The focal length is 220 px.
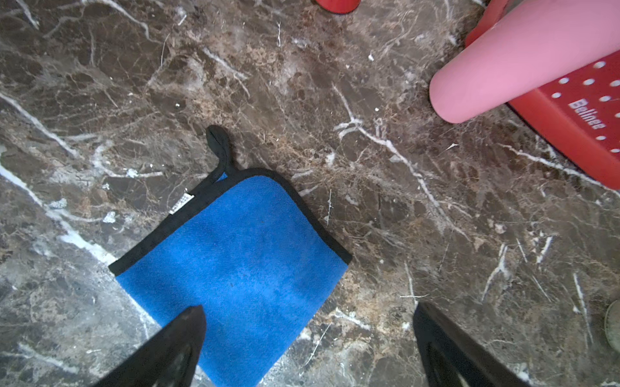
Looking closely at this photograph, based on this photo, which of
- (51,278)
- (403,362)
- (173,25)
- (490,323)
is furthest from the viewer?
(490,323)

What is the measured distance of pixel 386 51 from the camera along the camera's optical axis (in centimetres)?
25.3

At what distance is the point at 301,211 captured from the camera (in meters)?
0.209

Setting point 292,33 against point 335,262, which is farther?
point 292,33

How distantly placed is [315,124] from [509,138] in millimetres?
254

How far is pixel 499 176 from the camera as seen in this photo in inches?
10.69

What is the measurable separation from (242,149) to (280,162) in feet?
0.127

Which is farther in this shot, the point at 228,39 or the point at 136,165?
the point at 228,39

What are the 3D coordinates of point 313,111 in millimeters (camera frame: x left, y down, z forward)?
(-4, -81, 231)

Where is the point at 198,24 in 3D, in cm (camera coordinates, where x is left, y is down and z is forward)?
(11.1, -15.6, 21.4)

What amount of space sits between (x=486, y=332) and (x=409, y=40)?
33.0 cm

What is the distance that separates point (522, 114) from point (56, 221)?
0.490m

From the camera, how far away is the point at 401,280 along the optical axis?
236 mm

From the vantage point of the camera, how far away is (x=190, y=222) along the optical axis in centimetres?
18.6

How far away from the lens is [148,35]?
0.669 feet

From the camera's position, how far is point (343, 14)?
0.246 metres

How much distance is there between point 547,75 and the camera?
6.75 inches

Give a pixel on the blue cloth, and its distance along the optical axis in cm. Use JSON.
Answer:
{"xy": [235, 262], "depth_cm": 19.3}
